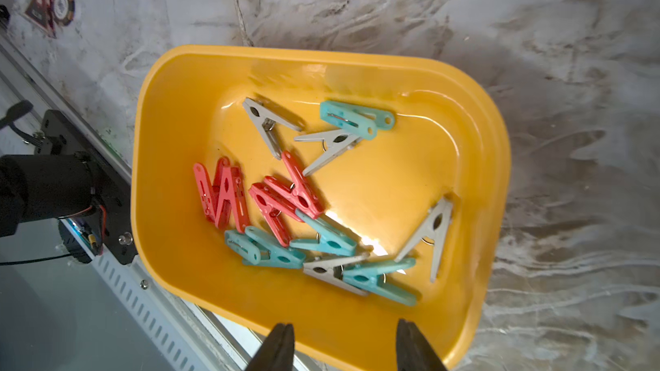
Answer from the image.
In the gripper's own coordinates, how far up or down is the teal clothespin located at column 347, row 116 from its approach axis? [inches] 1.6 in up
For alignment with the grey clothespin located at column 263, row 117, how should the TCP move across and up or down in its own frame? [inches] 2.7 in to the left, 1.2 in up
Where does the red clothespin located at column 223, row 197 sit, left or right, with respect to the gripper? Left
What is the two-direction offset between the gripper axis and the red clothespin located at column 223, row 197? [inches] 4.4 in to the left, 1.3 in down
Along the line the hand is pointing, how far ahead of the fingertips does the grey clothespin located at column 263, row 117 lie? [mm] 160 mm
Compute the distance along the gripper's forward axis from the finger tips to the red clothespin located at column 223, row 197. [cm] 14.9 cm
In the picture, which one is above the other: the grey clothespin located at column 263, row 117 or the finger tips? The grey clothespin located at column 263, row 117
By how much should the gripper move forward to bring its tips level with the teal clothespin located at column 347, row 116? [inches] 5.1 in
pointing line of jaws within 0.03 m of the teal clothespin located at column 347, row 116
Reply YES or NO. NO
